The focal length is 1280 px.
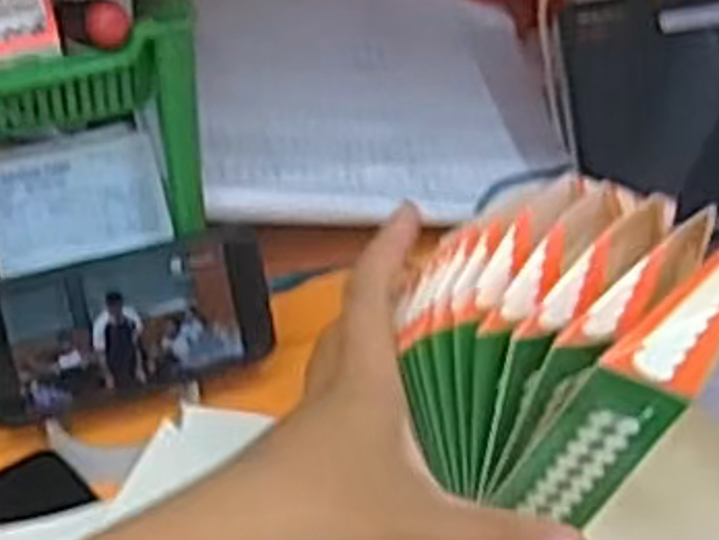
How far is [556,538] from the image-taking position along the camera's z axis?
0.432 metres

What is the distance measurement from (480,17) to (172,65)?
0.366 m

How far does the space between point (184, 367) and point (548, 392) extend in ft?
0.981

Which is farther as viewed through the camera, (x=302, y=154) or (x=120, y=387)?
(x=302, y=154)

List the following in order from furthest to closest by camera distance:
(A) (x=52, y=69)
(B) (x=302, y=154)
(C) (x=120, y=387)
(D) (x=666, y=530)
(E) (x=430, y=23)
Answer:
(E) (x=430, y=23) > (B) (x=302, y=154) > (C) (x=120, y=387) > (A) (x=52, y=69) > (D) (x=666, y=530)

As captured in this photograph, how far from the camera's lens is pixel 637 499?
56.9 centimetres

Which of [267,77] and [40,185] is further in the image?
[267,77]

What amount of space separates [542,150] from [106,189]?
318 mm

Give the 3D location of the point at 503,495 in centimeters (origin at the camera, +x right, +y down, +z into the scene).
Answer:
(5.3, 8.4, 48.3)

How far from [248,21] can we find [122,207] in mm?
190

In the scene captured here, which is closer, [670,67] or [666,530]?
[666,530]

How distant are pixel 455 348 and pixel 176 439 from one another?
22.6 cm

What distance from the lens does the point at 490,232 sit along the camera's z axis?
47.3cm

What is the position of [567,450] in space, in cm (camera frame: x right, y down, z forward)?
(7.2, 6.3, 45.6)

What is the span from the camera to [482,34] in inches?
37.16

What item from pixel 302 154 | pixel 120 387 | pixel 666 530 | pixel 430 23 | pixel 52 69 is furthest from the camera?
pixel 430 23

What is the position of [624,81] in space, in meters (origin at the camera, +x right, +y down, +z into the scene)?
(0.166, -0.118, 0.823)

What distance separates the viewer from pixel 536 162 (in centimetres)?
88.8

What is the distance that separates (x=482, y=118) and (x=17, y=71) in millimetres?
378

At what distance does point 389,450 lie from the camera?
44.1cm

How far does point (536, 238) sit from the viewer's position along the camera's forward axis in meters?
0.458

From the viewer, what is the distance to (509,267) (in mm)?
459

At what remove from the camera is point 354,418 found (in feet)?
1.448
